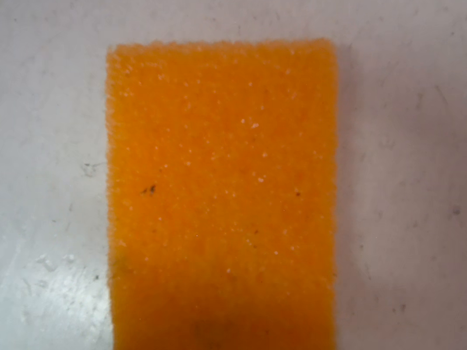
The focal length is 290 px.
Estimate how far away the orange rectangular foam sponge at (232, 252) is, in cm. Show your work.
Actual span ≈ 7.9 cm
Edge pixels: (109, 252), (333, 252)
Apparent span = 333 − 109 = 224 px
Depth = focal length × actual span ÷ apparent span = 290 × 7.9 ÷ 224 = 10.2 cm
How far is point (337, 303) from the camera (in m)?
0.105
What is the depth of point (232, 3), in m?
0.103
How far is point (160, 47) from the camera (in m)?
0.104
